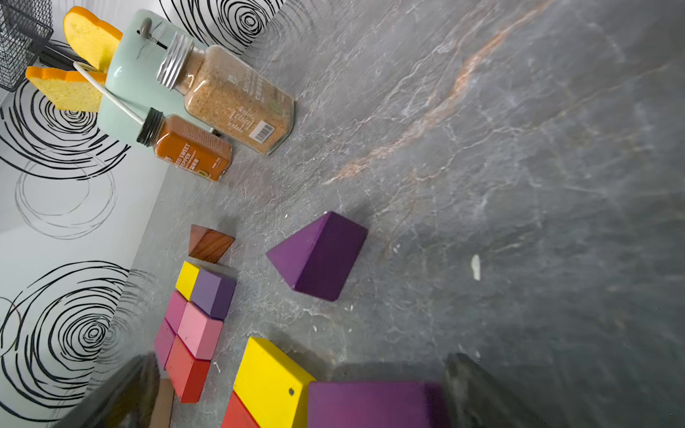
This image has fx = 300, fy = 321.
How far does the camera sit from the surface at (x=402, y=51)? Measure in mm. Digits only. 194
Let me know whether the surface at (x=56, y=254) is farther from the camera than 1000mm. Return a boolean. false
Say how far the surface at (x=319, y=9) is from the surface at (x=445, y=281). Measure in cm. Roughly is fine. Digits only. 32
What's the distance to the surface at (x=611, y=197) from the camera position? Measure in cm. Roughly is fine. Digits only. 10
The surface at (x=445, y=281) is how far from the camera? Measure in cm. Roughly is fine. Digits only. 13
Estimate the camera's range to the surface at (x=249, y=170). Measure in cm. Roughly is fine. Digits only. 32
